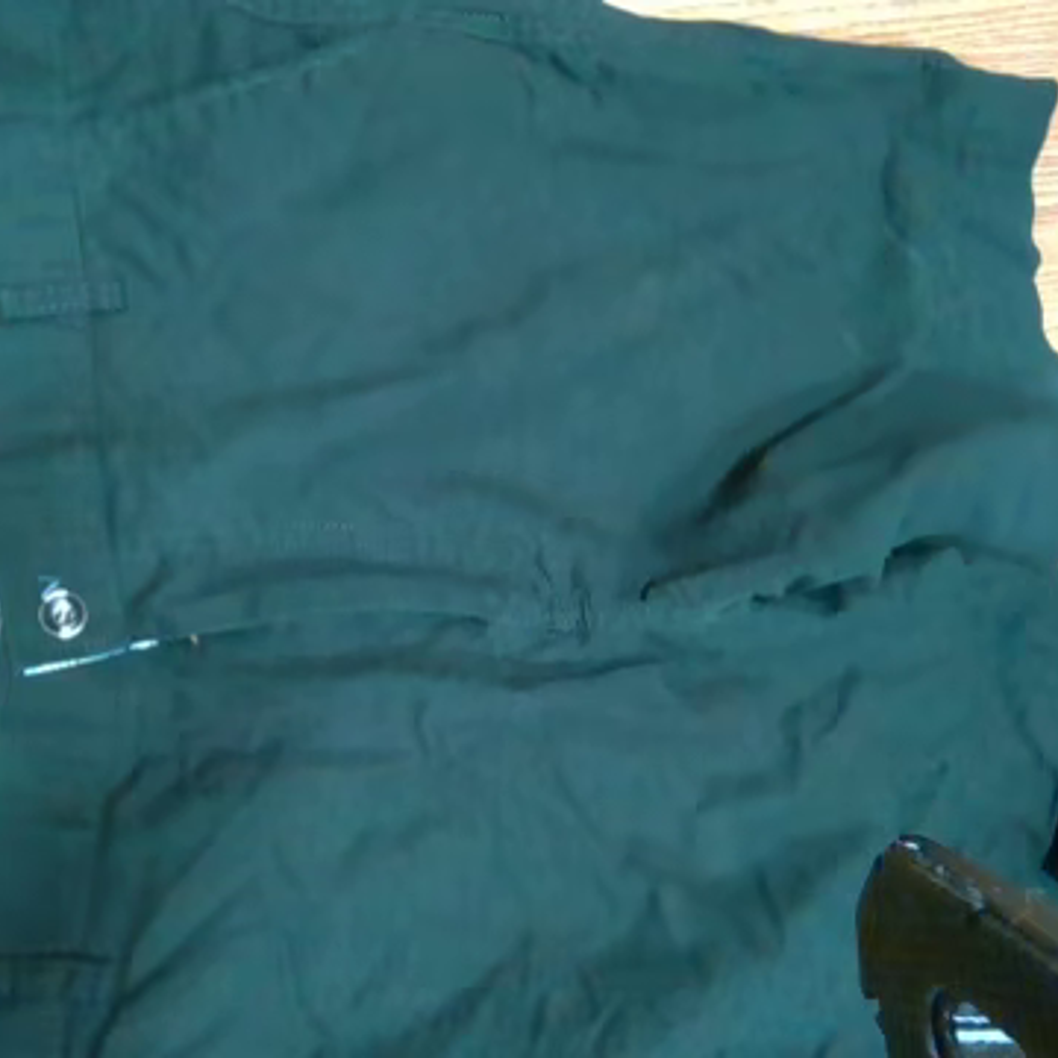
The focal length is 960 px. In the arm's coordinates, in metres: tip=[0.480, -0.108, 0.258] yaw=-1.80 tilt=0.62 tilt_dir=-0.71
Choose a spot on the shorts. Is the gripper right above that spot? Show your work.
Shorts: at (504, 530)
Where the gripper would land: (185, 680)
Offset right in the image ≈ 0.121 m
Offset up in the image ≈ 0.058 m
Image right, in the arm's axes = (cos(yaw), sin(yaw)) = (cos(-1.80), sin(-1.80)) = (-0.227, -0.974)
Image up, in the arm's axes = (-sin(yaw), cos(yaw)) = (0.974, -0.227)
Move = offset right · image right + offset up · image up = 0.121 · (-0.227, -0.974) + 0.058 · (0.974, -0.227) = (0.029, -0.131) m
Target = tip + move = (0.480, -0.108) + (0.029, -0.131) = (0.509, -0.239) m
Length of the move = √(0.029² + (-0.131)²) = 0.134 m
Lined up (within 0.02 m)? 0.134 ≥ 0.02, so no
